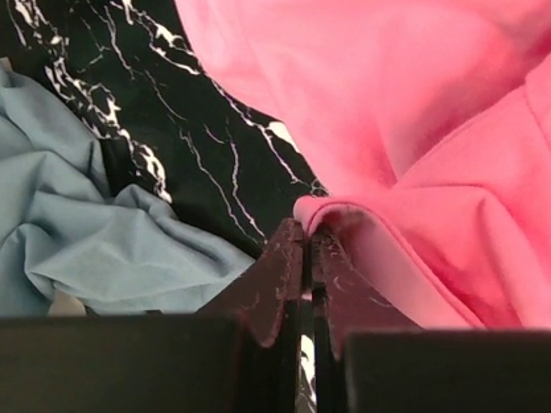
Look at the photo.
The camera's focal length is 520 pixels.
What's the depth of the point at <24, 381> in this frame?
That's 1.3 inches.
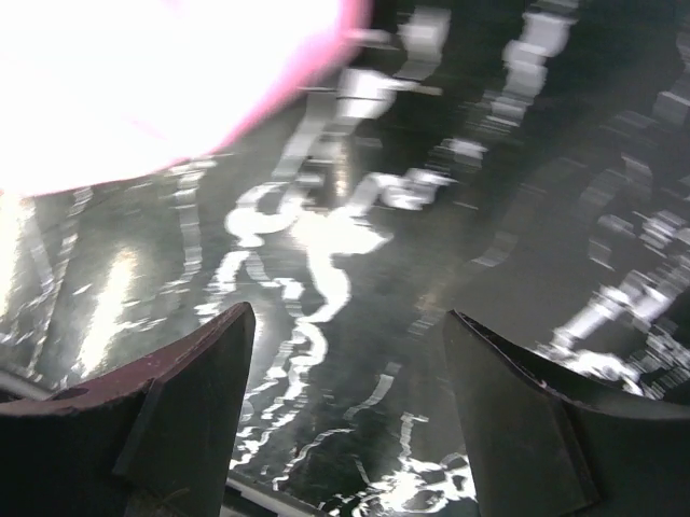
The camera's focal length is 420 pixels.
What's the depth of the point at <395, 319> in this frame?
That's 8.3 inches.
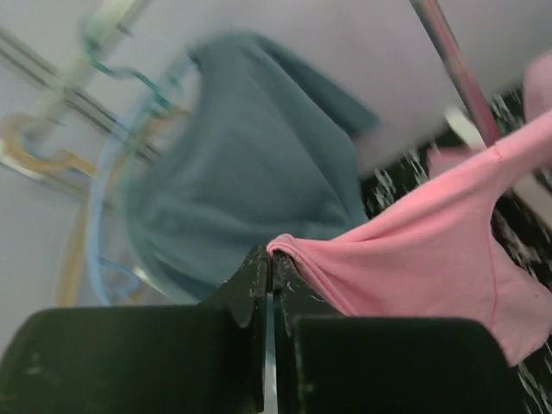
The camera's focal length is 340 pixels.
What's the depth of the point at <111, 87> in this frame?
That's 21.7 inches.
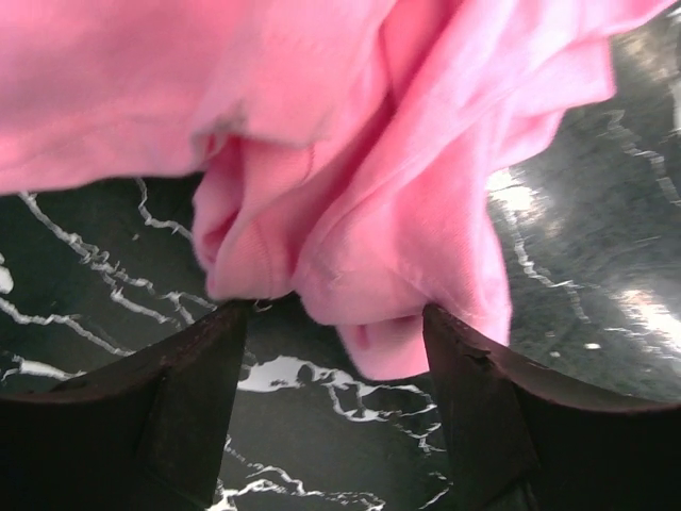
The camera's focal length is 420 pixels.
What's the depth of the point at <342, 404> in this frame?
That's 6.7 inches.
